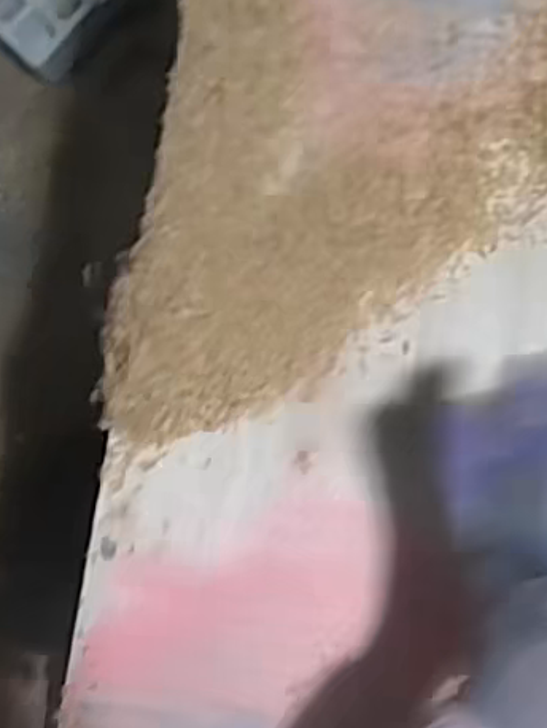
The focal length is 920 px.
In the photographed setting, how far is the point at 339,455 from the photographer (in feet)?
1.67

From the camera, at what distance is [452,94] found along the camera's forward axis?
0.54m

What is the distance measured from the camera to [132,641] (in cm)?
50.2

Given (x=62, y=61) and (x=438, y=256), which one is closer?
(x=438, y=256)

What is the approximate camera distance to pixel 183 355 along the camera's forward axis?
50.0 cm

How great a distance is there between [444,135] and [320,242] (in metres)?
0.09

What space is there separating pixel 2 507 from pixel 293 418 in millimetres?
913

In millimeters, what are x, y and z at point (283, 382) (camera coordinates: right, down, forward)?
(6, 12, 520)

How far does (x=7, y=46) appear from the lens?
4.297 ft

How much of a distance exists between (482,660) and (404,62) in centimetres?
33.1

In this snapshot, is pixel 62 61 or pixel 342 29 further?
pixel 62 61

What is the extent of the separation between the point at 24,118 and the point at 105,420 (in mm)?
907

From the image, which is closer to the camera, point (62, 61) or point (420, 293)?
point (420, 293)

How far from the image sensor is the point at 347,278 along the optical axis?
52.3cm

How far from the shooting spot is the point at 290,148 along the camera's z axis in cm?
53.5

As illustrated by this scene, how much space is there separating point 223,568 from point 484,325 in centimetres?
19.8

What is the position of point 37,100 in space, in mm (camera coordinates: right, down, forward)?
(-313, -340, 1315)

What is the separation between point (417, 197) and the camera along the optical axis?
52.8 cm

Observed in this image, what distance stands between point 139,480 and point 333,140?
0.22m

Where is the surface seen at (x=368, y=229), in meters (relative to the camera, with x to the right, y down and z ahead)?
(0.052, -0.070, 0.522)

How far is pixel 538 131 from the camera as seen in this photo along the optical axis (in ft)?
1.74
